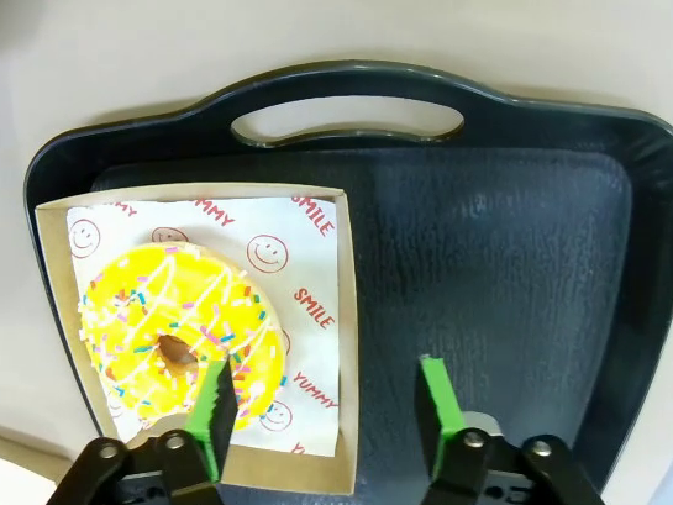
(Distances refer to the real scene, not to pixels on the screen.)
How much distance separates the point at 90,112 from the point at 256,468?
0.624 ft

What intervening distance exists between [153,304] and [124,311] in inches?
0.59

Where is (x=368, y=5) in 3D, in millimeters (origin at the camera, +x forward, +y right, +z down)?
(155, 13, -95)

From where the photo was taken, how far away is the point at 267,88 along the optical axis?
0.444 feet

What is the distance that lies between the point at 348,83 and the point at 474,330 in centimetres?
12.3

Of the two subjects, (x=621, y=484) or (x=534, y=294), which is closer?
(x=534, y=294)

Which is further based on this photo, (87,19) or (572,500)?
(87,19)

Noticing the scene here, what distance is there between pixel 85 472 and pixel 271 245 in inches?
4.36

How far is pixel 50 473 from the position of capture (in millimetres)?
256

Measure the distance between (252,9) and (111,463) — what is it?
164 mm

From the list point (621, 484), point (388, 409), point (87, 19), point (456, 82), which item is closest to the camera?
point (456, 82)

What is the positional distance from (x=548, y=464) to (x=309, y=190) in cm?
12.2

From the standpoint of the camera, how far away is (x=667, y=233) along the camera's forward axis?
153 mm

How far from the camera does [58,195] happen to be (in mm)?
175

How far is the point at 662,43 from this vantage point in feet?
0.47

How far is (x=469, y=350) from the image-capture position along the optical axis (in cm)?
20.0

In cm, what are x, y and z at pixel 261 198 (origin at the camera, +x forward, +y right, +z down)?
(16.9, -2.9, -2.1)

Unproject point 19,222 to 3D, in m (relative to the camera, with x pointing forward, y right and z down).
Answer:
(0.203, -0.174, -0.017)

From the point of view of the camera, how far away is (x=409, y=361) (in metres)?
0.20

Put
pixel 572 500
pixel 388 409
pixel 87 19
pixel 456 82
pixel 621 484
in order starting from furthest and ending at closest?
pixel 621 484 > pixel 388 409 > pixel 87 19 > pixel 456 82 > pixel 572 500

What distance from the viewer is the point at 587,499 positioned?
0.251 ft

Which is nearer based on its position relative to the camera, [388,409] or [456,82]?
[456,82]

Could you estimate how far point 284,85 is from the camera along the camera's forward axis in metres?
0.14
